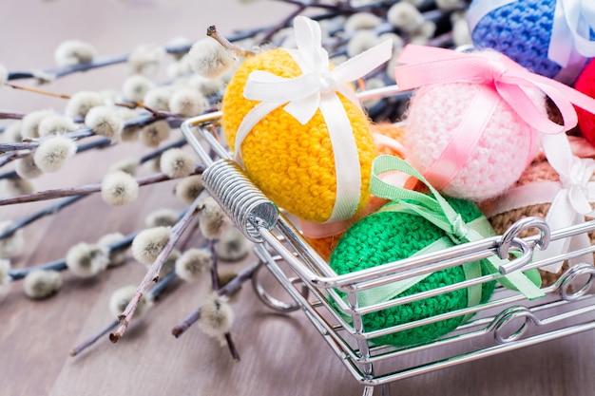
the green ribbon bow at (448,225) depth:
35.5 cm
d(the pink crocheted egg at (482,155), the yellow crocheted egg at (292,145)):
6.6 cm
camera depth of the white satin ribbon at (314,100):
35.5 cm
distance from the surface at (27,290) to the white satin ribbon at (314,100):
16.9 cm
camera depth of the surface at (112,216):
49.4 cm
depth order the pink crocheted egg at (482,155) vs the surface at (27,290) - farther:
the surface at (27,290)
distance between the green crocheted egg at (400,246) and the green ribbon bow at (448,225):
1.9 cm
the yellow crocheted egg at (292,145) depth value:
35.2 cm
